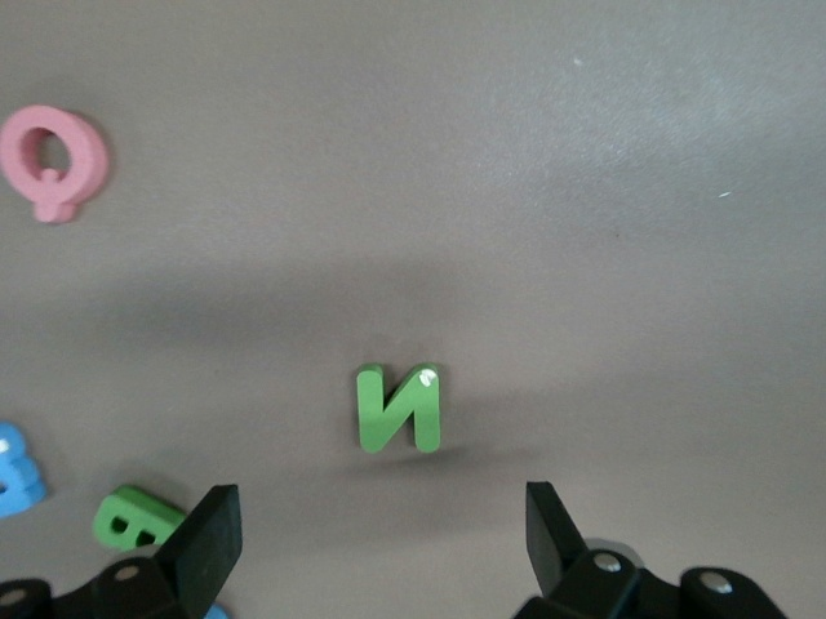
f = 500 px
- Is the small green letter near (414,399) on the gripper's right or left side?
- right
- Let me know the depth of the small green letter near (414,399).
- 18.2 cm
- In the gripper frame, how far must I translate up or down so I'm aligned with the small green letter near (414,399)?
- 2.6 cm up
